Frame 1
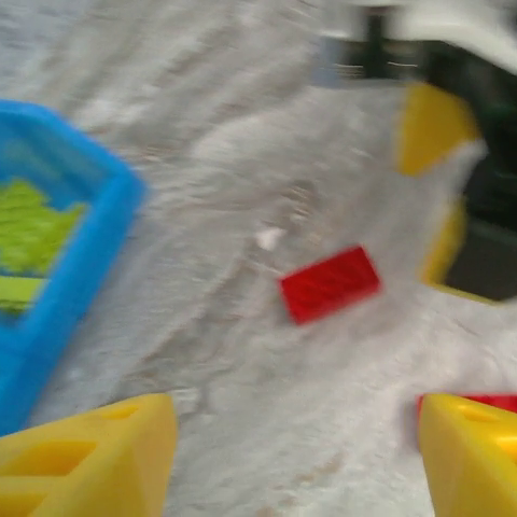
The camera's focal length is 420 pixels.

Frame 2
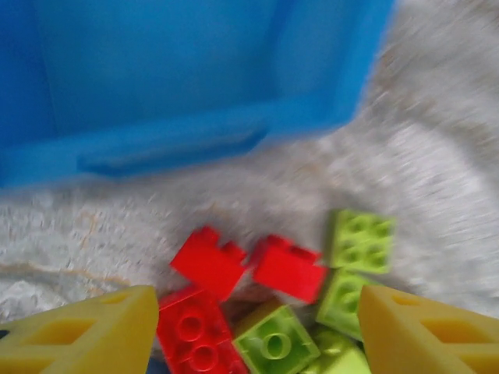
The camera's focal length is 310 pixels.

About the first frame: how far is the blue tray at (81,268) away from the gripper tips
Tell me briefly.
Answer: Around 260 millimeters, I'd say.
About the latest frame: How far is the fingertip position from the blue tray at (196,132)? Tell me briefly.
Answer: It's 68 millimeters.
